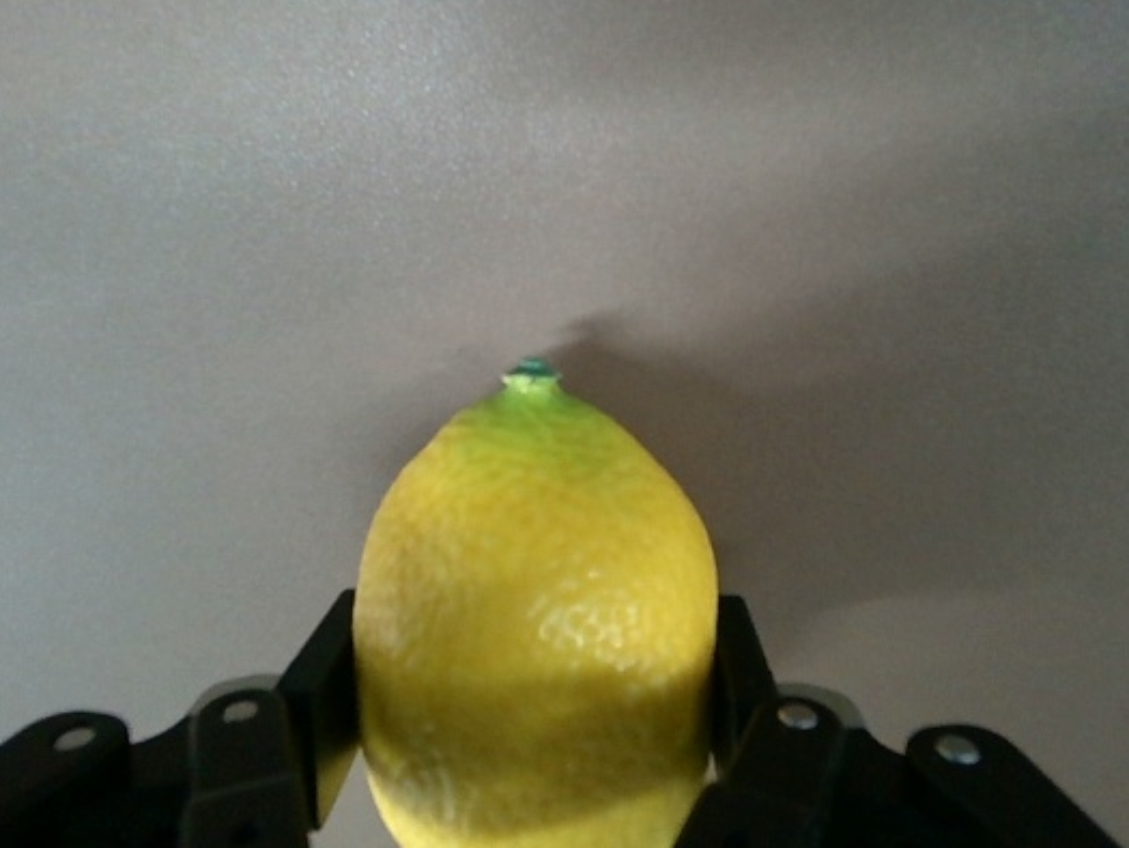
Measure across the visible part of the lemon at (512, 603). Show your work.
Real size ≈ 5.9 cm
Edge pixels: (355, 603), (715, 603)
Size in pixels = 715 - 355 = 360 px
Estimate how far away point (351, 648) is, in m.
0.135
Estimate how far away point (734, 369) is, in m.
0.154
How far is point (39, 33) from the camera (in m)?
0.148
